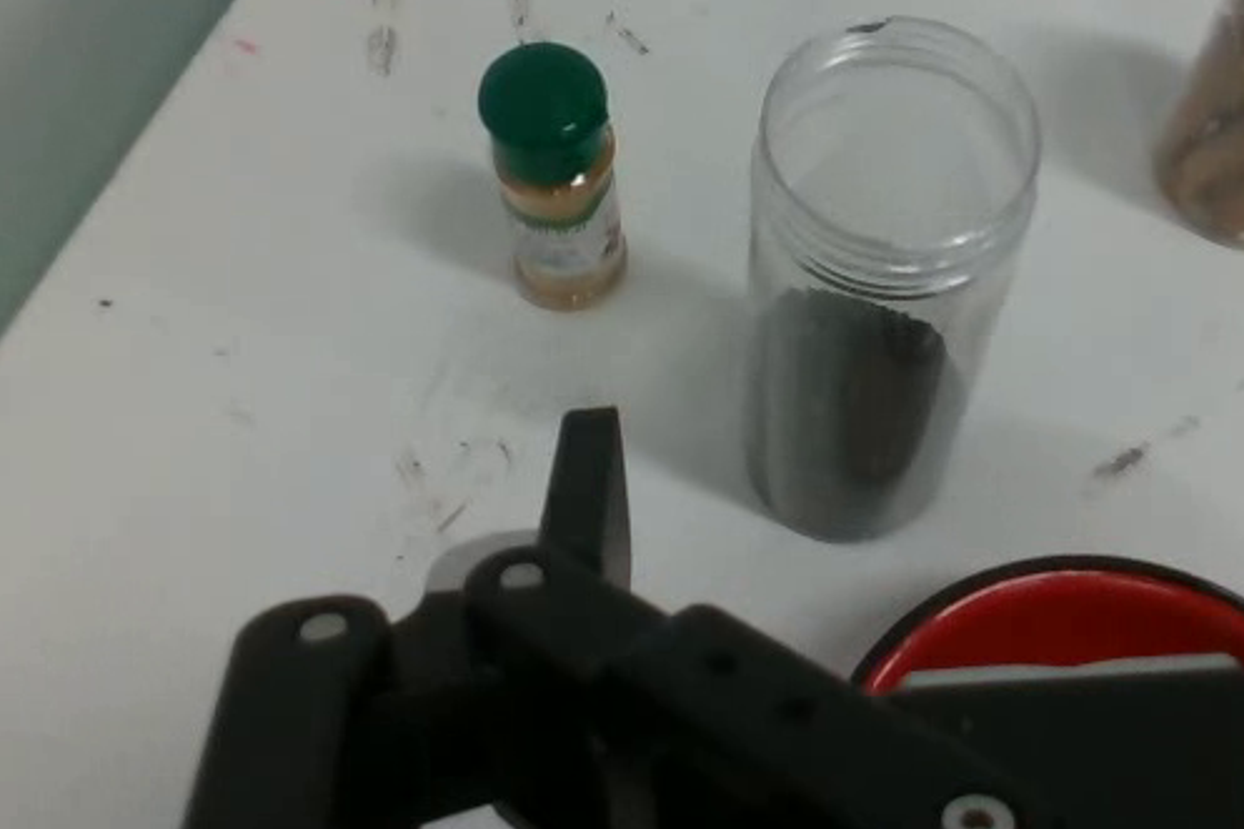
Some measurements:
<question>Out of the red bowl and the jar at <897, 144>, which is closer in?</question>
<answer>The jar</answer>
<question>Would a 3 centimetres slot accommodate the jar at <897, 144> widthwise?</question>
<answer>No</answer>
